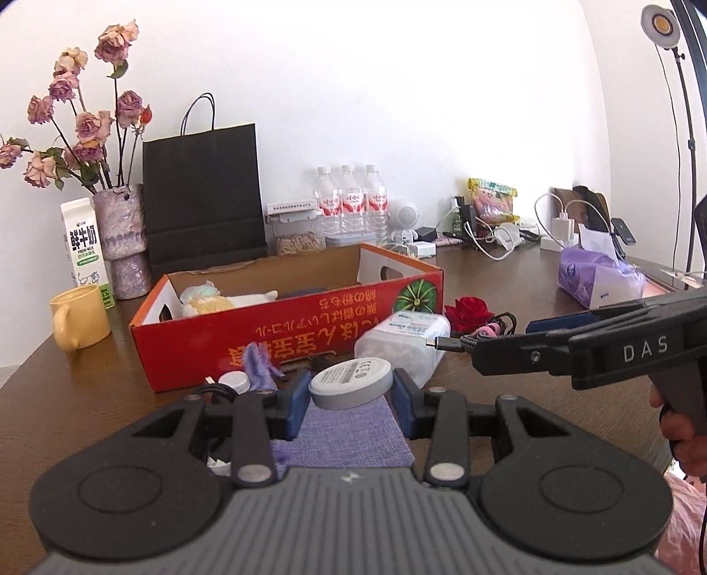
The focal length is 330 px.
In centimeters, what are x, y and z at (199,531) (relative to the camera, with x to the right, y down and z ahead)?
(-2.5, 3.9, 3.9)

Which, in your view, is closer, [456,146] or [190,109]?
[190,109]

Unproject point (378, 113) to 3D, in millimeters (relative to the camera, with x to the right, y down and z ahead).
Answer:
(72, -488, 787)

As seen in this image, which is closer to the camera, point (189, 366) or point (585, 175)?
point (189, 366)

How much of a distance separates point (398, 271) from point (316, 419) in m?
0.271

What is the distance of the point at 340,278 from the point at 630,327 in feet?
1.597

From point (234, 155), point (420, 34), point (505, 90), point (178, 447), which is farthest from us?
point (505, 90)

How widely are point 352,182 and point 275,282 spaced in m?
0.397

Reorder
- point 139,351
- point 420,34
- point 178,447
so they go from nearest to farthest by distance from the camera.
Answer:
point 178,447 < point 139,351 < point 420,34

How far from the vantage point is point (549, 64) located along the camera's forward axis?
36.70 inches

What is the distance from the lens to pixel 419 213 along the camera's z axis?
2.770 ft

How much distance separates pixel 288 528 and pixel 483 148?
1.104 metres

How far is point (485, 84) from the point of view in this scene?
0.866 metres

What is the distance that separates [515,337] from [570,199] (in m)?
1.308

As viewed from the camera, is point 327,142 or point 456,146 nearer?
point 327,142

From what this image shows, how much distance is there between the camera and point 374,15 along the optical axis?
2.267 feet

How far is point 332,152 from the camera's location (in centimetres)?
77.8

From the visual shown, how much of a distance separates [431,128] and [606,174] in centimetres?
112.1

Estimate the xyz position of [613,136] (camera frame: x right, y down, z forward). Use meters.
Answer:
(1.325, -0.805, 1.126)

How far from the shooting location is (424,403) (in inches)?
4.08

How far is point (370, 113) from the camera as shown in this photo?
2.560 feet

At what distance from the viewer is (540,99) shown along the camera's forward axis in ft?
3.141

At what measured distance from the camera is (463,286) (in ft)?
1.744
